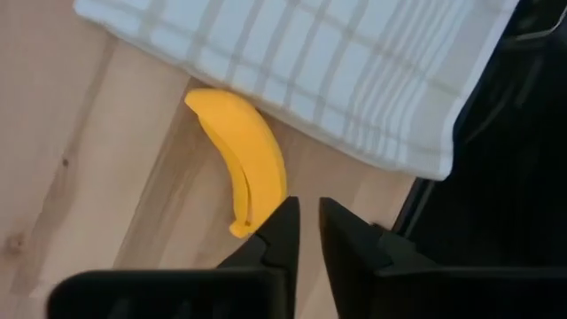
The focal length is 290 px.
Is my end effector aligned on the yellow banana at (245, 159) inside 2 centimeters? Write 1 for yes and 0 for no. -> 0
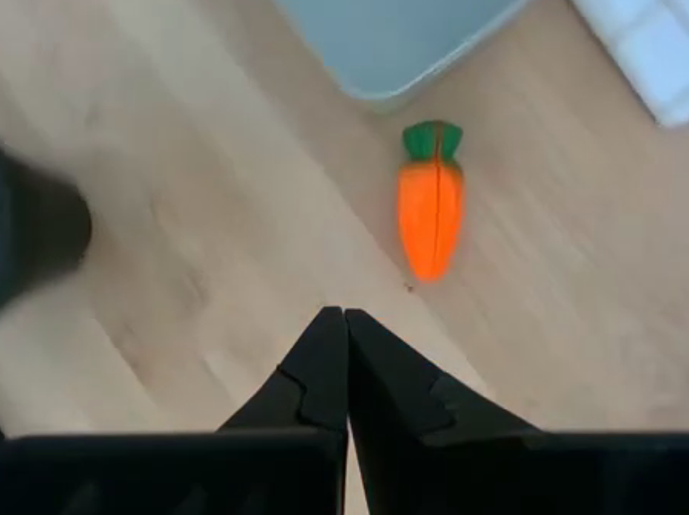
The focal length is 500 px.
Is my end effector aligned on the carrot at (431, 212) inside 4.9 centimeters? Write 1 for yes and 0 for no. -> 0
